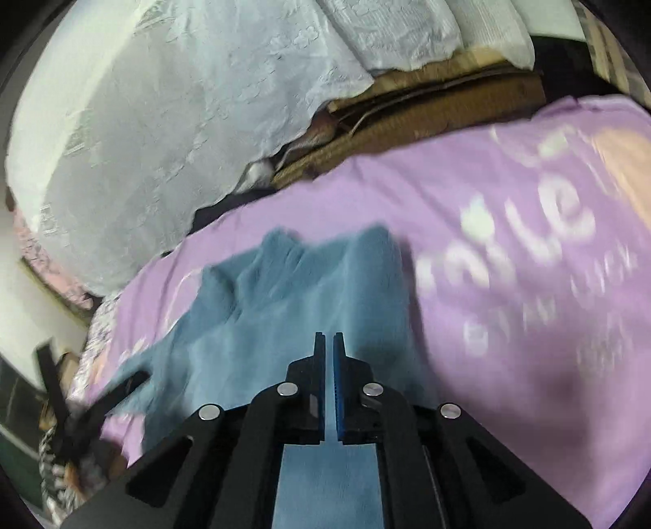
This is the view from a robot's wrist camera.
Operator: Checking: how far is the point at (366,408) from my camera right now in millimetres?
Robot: 71
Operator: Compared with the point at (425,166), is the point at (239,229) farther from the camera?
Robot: Yep
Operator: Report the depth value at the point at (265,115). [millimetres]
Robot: 421
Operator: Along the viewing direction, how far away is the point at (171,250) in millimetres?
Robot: 698
